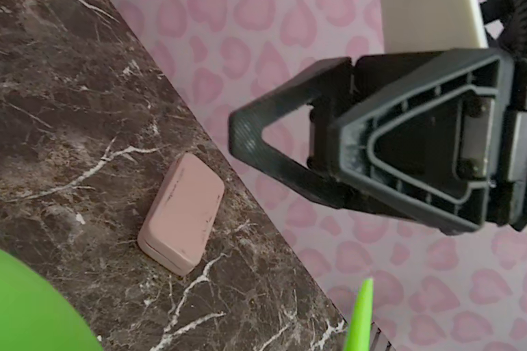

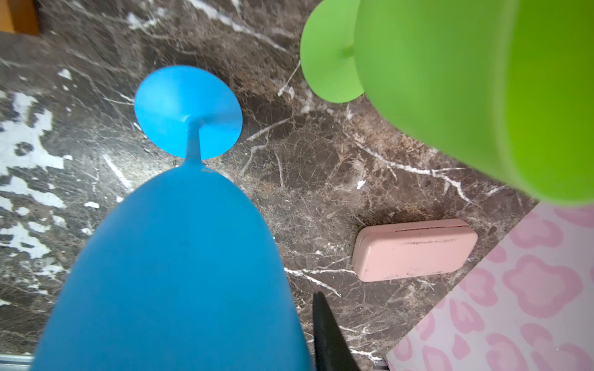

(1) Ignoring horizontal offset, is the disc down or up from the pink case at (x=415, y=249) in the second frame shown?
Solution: up
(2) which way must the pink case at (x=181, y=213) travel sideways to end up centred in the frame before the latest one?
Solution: right
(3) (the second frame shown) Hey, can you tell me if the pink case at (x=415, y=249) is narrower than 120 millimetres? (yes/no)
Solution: yes
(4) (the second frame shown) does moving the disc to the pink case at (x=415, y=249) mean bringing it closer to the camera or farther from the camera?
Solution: farther
